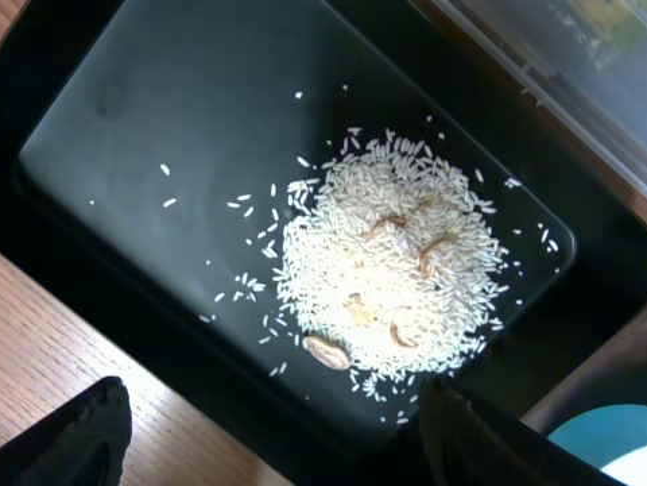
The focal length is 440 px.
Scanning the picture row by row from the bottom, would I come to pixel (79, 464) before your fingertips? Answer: yes
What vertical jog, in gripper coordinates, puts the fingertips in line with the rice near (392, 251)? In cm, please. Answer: down 2.4 cm
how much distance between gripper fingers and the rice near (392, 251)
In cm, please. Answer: 13.3 cm
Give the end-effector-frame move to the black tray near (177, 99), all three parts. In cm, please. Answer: left 4.5 cm, then up 4.2 cm, then forward 14.9 cm
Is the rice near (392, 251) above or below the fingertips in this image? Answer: above
